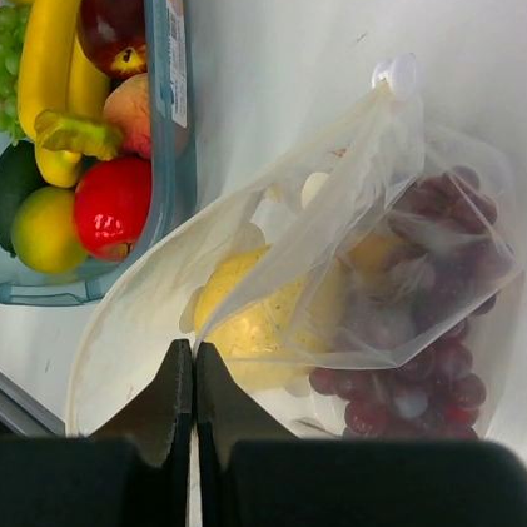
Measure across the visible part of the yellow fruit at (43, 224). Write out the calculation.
True span ≈ 7.0 cm
Endpoints: (36, 190), (55, 273)
Span in pixels = sqrt((55 - 36)^2 + (273 - 190)^2) = 85 px
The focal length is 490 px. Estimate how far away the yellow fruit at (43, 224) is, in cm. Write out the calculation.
Distance = focal length * true span / span in pixels = 490 * 7.0 / 85 = 40.4 cm
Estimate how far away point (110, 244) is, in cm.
36.1
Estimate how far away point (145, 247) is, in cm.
32.0
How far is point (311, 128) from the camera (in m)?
0.34
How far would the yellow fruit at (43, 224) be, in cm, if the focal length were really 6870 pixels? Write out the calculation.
Distance = focal length * true span / span in pixels = 6870 * 7.0 / 85 = 565.8 cm
